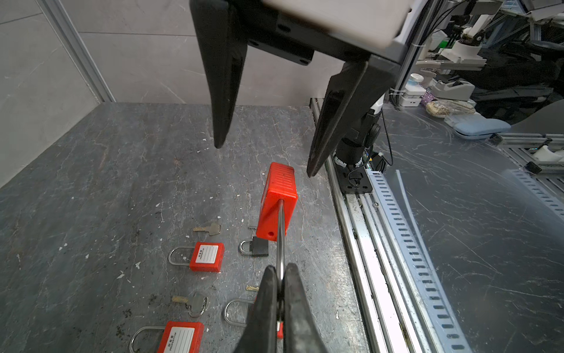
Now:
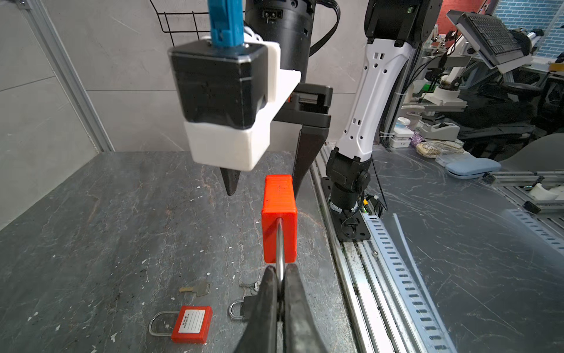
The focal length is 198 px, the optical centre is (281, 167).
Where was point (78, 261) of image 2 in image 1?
[96, 203]
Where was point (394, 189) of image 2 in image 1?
[399, 147]
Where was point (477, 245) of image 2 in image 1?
[474, 200]
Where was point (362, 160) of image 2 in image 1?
[376, 112]
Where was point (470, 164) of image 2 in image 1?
[479, 124]
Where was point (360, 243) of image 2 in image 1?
[362, 195]
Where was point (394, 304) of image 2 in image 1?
[389, 247]
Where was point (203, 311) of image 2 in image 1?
[216, 247]
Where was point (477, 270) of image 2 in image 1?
[470, 222]
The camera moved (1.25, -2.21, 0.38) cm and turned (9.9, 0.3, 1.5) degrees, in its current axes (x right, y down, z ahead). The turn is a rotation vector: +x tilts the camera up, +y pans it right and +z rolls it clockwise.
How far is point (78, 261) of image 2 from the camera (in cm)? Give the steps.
In image 1: (96, 203)
Lens distortion: small, but non-square pixels can throw off triangulation
Estimated depth: about 37.6 cm
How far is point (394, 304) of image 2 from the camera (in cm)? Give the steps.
In image 1: (389, 247)
Lens distortion: small, but non-square pixels can throw off triangulation
Estimated depth: about 32.9 cm
